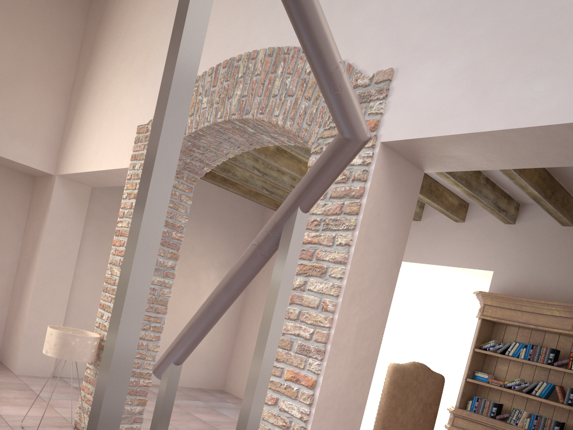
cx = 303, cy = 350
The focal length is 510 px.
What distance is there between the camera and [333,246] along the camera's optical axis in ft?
8.09

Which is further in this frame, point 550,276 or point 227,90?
point 550,276

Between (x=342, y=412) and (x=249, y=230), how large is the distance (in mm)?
5402

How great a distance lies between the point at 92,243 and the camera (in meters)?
5.97

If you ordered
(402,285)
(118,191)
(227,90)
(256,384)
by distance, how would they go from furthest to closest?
(402,285) > (118,191) > (227,90) > (256,384)

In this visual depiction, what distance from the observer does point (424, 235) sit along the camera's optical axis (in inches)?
219

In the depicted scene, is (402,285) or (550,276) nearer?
(550,276)

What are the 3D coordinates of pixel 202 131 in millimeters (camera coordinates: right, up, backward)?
(-699, 1511, -3497)

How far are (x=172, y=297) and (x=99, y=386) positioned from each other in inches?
252

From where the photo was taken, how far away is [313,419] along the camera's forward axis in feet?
7.99

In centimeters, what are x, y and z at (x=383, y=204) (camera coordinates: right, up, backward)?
(39, 71, -245)

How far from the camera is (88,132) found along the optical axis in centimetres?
498

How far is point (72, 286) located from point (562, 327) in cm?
516

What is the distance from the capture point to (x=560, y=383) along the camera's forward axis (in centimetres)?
436

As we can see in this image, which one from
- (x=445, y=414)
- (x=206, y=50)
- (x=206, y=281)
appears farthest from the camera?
(x=445, y=414)

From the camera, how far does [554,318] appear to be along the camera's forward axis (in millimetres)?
4226

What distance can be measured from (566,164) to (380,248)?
0.86 meters

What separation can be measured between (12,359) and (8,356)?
0.19 metres

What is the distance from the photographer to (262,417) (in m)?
2.66

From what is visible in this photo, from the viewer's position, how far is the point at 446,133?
82.7 inches

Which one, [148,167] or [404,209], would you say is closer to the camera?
[148,167]

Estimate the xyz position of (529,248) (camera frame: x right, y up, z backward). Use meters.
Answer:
(2.10, 0.95, -4.73)

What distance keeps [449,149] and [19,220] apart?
5.54 m
